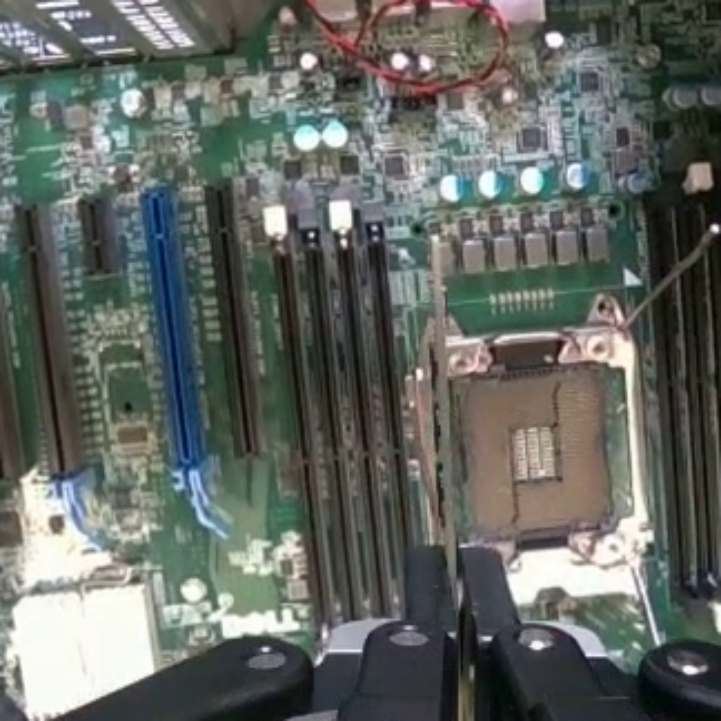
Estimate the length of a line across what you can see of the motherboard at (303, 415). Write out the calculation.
Real span ≈ 21.5 cm
Opposite edges: (276, 4), (319, 639)
Span in pixels = √((319 − 276)² + (639 − 4)²) = 636 px
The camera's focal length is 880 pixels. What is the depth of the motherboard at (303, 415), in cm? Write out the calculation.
Distance = focal length × real span / span in pixels = 880 × 21.5 / 636 = 29.7 cm
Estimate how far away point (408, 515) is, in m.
0.30
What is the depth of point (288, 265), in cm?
28.9
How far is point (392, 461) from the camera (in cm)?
29.8
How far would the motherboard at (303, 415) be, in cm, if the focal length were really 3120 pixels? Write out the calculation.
Distance = focal length × real span / span in pixels = 3120 × 21.5 / 636 = 105.5 cm
